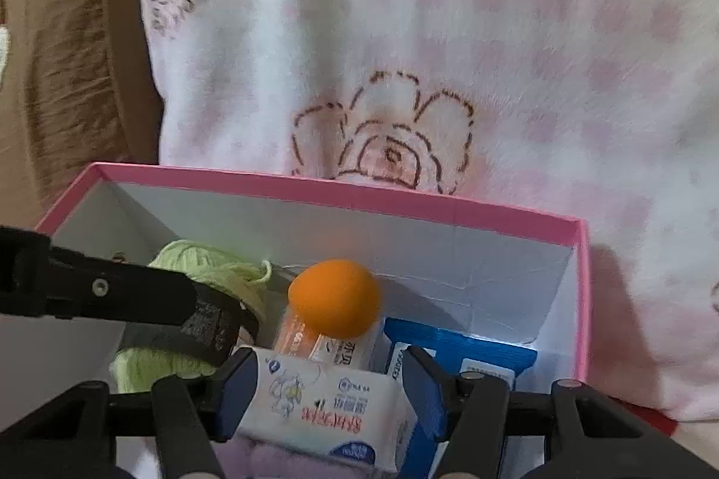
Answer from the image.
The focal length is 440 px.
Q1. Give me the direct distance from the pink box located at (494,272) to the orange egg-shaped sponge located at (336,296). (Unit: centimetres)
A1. 7.6 cm

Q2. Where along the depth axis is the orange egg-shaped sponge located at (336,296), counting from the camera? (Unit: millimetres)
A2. 210 mm

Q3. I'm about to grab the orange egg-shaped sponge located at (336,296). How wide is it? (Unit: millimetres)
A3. 41 mm

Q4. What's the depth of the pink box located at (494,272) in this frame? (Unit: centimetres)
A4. 19.5 cm

